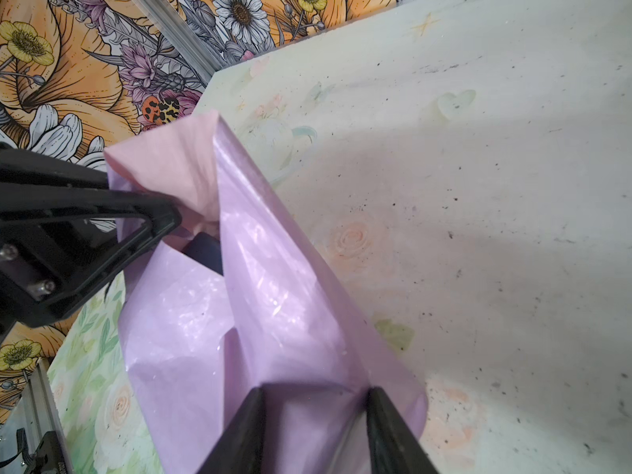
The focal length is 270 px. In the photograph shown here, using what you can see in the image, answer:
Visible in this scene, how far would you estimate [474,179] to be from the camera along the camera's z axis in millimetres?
222

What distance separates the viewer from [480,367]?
16.8 centimetres

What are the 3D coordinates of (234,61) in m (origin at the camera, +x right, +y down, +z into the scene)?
(-0.202, -0.401, 0.675)

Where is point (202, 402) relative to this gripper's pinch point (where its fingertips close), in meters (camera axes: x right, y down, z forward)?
(-0.050, 0.015, 0.025)

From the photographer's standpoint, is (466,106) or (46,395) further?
(46,395)

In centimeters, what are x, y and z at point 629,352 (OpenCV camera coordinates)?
(16.8, 5.8, 13.9)

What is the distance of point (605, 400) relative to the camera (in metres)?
0.135

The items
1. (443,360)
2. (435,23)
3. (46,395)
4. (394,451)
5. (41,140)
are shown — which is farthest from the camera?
(41,140)

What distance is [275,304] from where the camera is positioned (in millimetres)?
93

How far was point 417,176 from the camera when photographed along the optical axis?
0.252m

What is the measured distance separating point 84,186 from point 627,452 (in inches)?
11.55

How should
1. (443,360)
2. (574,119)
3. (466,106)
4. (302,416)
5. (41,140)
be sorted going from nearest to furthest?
(302,416)
(443,360)
(574,119)
(466,106)
(41,140)

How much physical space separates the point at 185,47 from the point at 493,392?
835 mm

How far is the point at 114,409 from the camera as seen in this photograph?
13.72 inches

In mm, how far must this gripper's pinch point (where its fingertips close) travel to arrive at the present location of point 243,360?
38

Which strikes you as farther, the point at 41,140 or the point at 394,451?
the point at 41,140

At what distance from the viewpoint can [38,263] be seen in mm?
123

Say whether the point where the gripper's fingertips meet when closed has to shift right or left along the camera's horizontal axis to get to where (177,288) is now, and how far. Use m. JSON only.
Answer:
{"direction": "left", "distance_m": 0.072}

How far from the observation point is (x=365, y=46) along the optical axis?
1.254ft

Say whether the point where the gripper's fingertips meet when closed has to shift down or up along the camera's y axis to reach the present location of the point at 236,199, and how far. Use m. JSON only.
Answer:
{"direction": "up", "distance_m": 0.068}

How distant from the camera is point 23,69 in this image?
48.1 cm

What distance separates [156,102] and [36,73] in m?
0.194

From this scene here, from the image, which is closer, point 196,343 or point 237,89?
point 196,343

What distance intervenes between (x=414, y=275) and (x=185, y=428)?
0.178 metres

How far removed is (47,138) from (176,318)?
24.17 inches

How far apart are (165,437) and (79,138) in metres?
0.647

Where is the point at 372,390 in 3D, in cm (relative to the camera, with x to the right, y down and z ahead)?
(1.9, 4.8, 8.7)
